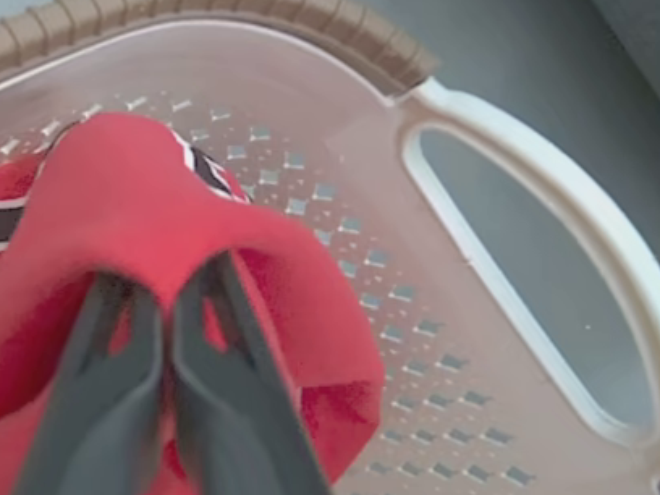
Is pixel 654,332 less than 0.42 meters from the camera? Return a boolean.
True
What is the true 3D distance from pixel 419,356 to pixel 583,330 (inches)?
Estimated: 8.6 inches.
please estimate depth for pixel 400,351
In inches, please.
About 9.5 inches from the camera.
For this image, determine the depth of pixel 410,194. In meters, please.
That's 0.210 meters.
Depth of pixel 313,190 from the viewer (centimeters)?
Depth: 22.3 centimeters.
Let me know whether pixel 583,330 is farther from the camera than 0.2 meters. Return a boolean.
True
